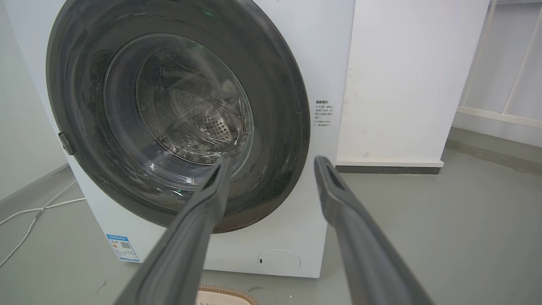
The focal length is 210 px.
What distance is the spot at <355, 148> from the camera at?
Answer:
103.3 centimetres
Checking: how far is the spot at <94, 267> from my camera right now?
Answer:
65.6 centimetres
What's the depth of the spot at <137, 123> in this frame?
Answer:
46.2 centimetres
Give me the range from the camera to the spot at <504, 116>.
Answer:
113.2 centimetres
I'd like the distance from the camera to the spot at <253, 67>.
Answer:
32.0 centimetres
